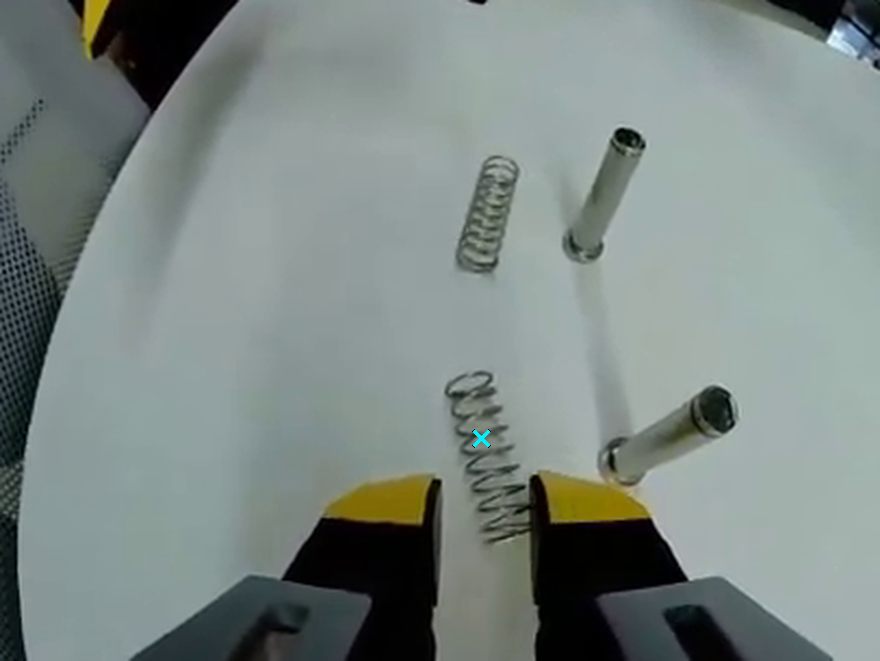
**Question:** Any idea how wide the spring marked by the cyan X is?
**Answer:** Approx. 1.6 centimetres

